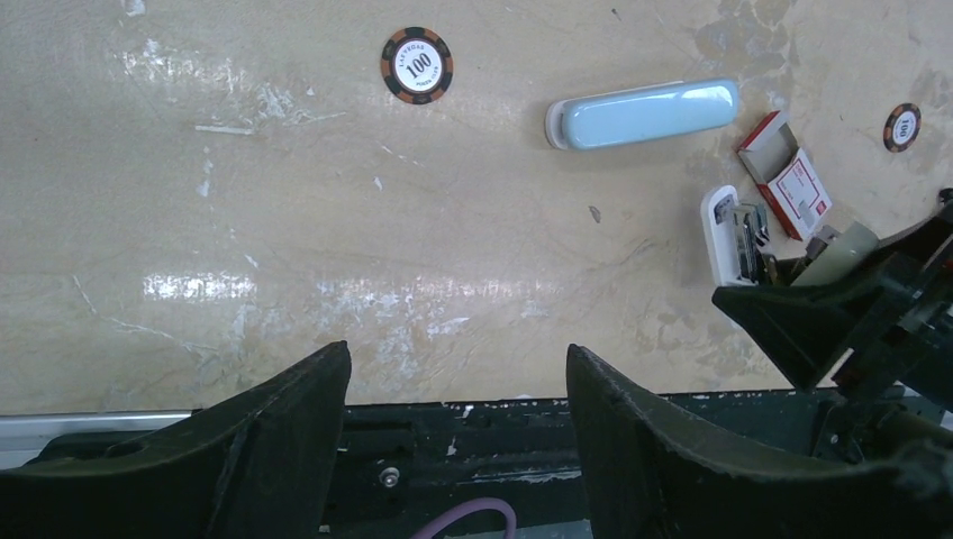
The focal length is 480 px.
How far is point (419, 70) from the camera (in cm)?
26.5
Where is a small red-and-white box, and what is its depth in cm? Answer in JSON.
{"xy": [772, 154], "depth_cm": 36.3}
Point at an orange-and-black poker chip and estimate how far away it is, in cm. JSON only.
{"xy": [415, 56], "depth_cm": 26.2}
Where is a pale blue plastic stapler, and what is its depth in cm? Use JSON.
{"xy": [660, 111], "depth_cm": 27.1}
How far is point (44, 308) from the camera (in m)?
0.241
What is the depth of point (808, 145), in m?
0.377
